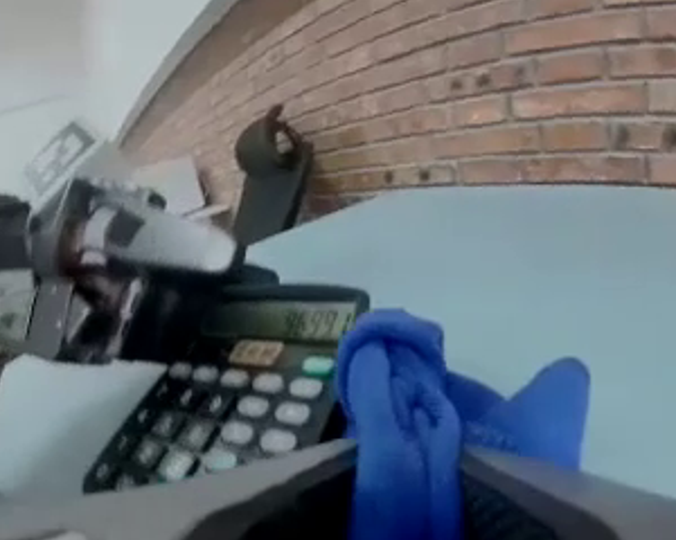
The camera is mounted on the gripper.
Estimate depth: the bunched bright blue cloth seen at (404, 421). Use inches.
3.7in.

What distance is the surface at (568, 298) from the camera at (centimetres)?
22.0cm.

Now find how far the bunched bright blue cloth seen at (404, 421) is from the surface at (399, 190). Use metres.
0.748m.

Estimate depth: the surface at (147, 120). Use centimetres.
218.0cm.

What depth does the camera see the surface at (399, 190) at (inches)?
31.2in.

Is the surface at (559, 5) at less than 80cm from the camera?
Yes.

